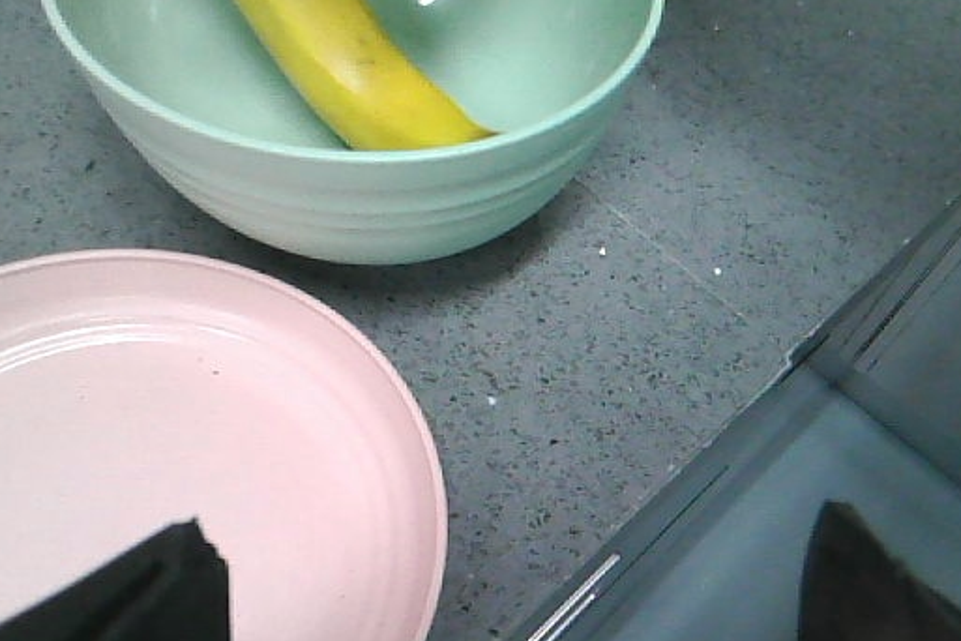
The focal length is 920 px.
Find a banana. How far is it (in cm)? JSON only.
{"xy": [356, 75], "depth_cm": 33.3}
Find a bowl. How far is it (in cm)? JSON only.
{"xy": [373, 182], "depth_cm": 25.6}
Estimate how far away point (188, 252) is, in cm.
34.7
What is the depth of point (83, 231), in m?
0.344
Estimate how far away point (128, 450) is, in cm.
29.8
